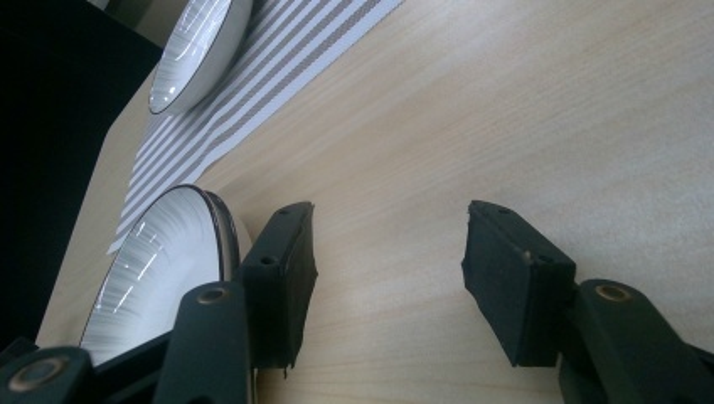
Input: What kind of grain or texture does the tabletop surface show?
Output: It shows a light wood grain with fine streaks.
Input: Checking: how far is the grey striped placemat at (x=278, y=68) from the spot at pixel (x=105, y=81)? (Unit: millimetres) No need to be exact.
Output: 1451
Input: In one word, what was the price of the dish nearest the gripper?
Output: Unknown; the photo can't show it.
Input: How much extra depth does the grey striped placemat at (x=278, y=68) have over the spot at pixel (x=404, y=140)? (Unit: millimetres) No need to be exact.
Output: 113
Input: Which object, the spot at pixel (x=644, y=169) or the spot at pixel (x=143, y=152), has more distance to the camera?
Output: spot at pixel (x=143, y=152)
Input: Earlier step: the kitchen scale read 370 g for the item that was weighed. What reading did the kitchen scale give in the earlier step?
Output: The kitchen scale read 370 g.
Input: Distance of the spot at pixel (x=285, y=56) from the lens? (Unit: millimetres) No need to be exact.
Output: 278
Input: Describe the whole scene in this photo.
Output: A black two-fingered gripper is open above a pale wooden table. On the left are white dishes with dark rims, and a grey and white striped cloth or mat lies beneath or beside them. The far left of the view is very dark.
